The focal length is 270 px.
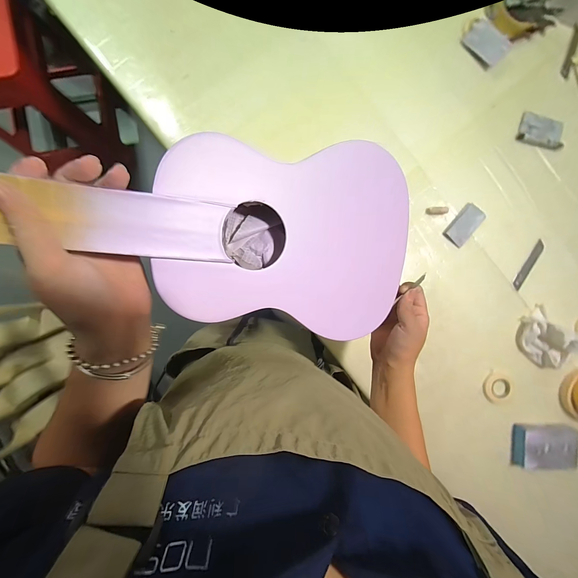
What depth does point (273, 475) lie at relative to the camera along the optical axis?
0.16 meters

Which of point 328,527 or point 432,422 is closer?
point 328,527

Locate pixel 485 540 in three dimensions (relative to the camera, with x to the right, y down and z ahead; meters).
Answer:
(0.132, 0.168, 0.183)

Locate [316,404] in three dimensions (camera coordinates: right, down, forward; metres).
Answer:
(0.022, 0.092, 0.217)

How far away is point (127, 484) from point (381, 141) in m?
0.57

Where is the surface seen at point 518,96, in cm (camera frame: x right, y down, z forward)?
(41.5, -34.8, 49.3)

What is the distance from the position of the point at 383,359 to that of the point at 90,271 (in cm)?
31.8

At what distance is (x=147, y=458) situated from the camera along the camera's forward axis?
0.521 ft

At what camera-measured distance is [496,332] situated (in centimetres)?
49.6

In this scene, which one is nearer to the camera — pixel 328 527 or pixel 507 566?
pixel 328 527

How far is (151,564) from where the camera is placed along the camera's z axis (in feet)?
0.42

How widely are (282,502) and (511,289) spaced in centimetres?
54.7

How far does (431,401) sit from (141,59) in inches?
30.62

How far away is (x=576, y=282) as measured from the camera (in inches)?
19.62

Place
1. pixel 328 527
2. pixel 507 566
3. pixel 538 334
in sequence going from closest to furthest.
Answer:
pixel 328 527 < pixel 507 566 < pixel 538 334

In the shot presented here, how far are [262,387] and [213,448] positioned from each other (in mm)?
67

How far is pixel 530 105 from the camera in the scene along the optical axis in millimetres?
495

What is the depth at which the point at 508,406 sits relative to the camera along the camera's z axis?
495 mm

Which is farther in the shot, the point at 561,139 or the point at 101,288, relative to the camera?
the point at 561,139

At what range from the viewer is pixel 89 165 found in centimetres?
16.6

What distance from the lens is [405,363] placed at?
33.3 cm

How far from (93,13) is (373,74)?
1.628 ft

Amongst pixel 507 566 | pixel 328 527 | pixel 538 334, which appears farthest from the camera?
pixel 538 334
